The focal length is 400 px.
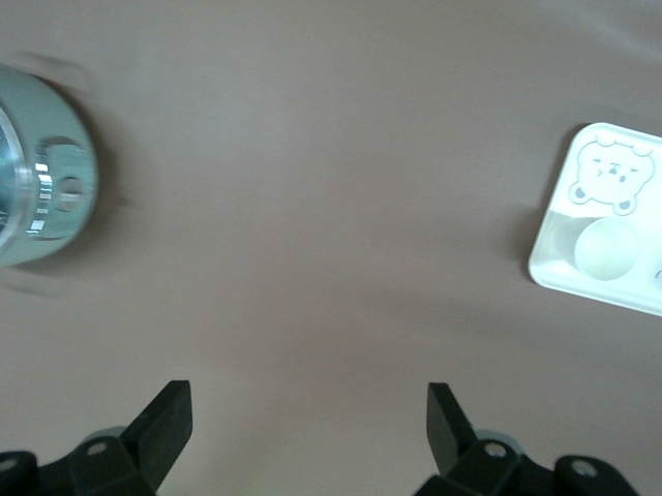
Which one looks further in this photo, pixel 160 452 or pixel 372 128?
pixel 372 128

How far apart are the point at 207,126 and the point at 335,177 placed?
181 mm

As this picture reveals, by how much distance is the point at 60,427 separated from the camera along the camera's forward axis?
0.62m

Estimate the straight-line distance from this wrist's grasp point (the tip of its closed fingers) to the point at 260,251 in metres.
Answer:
0.41

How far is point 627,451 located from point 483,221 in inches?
16.49

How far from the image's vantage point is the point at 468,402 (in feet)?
1.93

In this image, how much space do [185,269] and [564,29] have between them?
58.0cm

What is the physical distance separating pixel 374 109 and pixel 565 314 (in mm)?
388

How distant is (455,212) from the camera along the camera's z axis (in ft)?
1.76

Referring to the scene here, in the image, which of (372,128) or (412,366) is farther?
(412,366)

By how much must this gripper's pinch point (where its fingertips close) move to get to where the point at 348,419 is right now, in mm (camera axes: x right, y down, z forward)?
(31, 187, 435)

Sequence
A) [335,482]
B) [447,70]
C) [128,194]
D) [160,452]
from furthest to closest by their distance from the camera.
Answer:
1. [335,482]
2. [128,194]
3. [447,70]
4. [160,452]

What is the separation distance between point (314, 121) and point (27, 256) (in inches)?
15.30

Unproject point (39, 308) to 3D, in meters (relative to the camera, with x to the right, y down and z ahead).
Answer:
(-0.430, 0.082, 0.580)

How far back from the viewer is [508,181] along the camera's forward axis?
527 millimetres

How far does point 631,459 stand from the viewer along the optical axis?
599mm

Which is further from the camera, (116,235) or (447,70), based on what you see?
(116,235)

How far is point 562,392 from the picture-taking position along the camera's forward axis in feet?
1.91

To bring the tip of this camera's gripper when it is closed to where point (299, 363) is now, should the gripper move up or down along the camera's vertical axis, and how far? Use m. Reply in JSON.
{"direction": "down", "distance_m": 0.099}

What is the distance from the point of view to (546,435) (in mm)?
595

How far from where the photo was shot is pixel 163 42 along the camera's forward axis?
0.51 meters

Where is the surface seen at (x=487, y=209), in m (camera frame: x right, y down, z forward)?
(0.205, -0.058, 0.535)

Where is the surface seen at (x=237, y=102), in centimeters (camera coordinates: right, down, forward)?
(-12.5, -19.4, 51.7)

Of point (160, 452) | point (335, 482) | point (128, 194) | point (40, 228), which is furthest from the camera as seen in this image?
point (335, 482)

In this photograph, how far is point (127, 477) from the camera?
3.69 inches

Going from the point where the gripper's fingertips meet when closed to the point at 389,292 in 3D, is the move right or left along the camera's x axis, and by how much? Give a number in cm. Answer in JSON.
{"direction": "right", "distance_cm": 8.7}

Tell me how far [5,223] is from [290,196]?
0.33m
